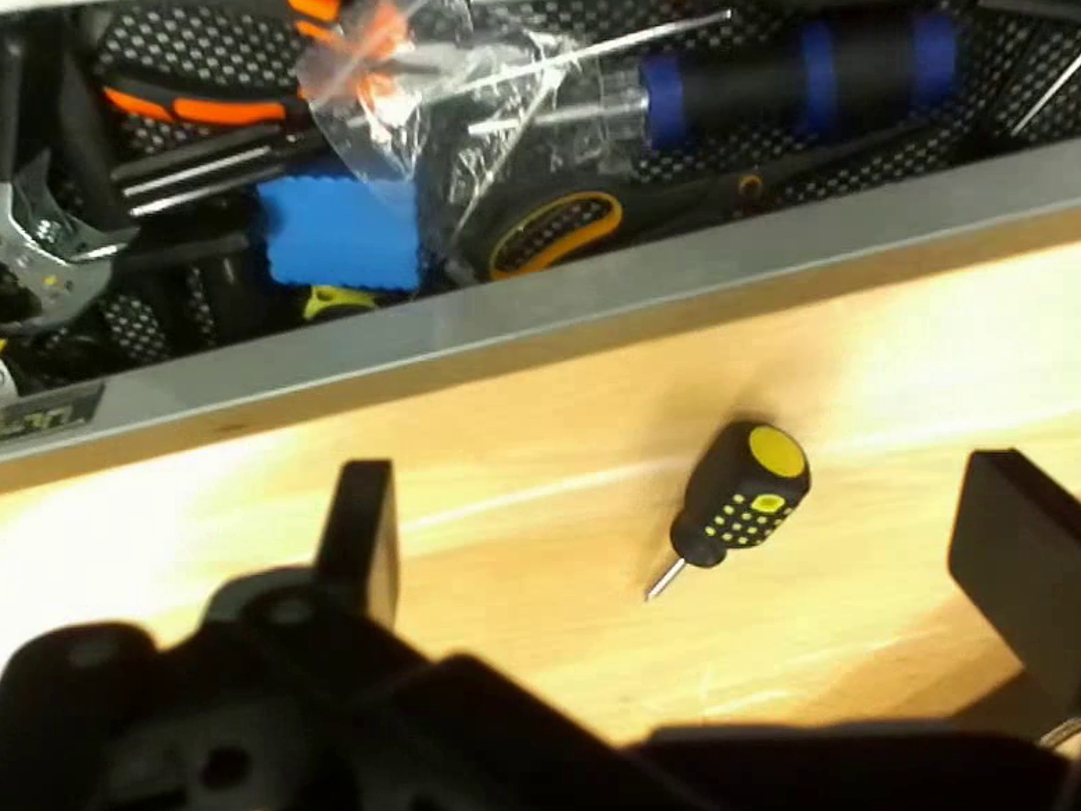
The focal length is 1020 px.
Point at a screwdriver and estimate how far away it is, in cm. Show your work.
Pixel: (748, 486)
Edge pixels: (685, 493), (757, 544)
Size in the image = √((757 - 685)² + (544 - 493)²) = 88 px
Actual size ≈ 3.8 cm
Distance = focal length × actual size / size in the image = 1020 × 3.8 / 88 = 44.0 cm
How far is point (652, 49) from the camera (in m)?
0.43
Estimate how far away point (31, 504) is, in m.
0.39
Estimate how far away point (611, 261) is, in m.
0.43
